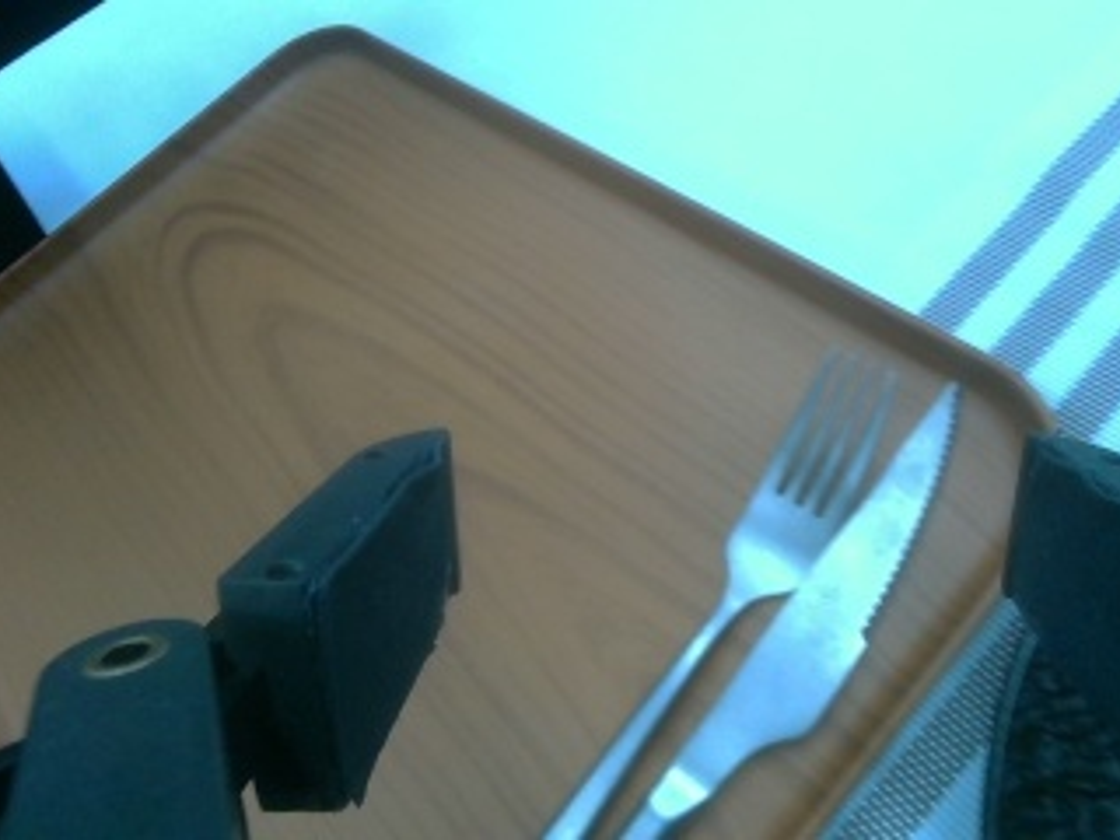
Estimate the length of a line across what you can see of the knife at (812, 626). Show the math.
Actual span ~ 2.0 cm
Edges: (786, 607), (860, 661)
Span in the image = sqrt((860 - 786)**2 + (661 - 607)**2) = 92 px
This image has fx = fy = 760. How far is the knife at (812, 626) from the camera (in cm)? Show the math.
Distance = focal length * actual span / span in the image = 760 * 2.0 / 92 = 16.5 cm
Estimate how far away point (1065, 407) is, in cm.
19.3
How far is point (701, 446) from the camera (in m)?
0.212
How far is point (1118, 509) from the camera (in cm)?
7.3
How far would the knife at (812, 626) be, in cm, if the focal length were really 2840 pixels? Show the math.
Distance = focal length * actual span / span in the image = 2840 * 2.0 / 92 = 61.7 cm
